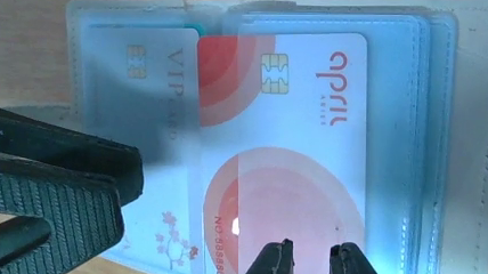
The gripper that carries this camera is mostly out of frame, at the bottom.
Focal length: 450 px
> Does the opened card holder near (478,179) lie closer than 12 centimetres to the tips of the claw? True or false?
true
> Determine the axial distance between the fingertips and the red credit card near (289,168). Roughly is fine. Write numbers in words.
four centimetres
